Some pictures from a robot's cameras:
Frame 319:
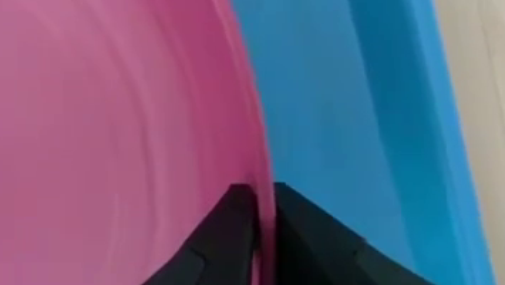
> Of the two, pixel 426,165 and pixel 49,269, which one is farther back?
pixel 426,165
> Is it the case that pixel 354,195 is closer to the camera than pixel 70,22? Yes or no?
no
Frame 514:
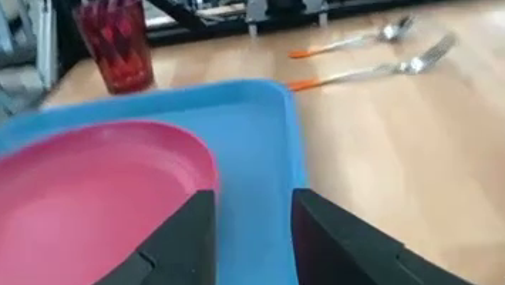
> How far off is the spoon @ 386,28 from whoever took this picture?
approximately 24.8 inches
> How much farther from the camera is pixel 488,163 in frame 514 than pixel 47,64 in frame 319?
9.4 inches
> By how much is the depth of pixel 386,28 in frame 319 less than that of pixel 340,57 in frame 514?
16.0 inches
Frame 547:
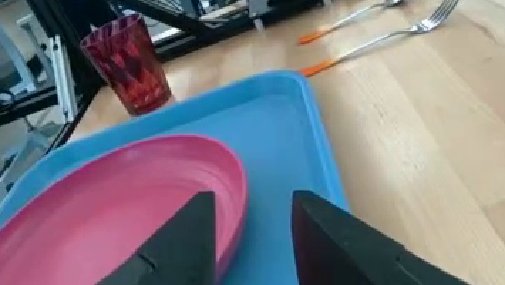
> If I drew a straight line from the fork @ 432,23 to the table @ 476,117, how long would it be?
approximately 7.4 inches
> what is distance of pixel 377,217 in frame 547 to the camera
approximately 12.6 inches
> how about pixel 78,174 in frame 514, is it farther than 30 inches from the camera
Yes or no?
no
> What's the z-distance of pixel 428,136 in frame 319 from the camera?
approximately 7.3 inches
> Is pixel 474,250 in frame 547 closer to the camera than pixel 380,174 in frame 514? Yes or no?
yes
